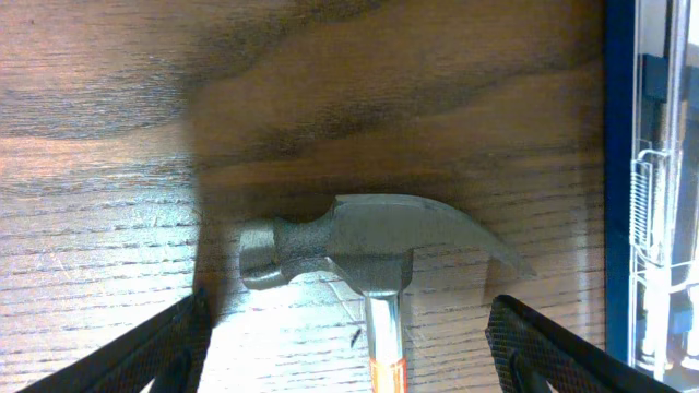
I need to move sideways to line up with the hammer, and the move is 3 mm to the right.
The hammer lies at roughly 77 mm from the camera.
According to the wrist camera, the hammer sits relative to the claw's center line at 30 mm up.
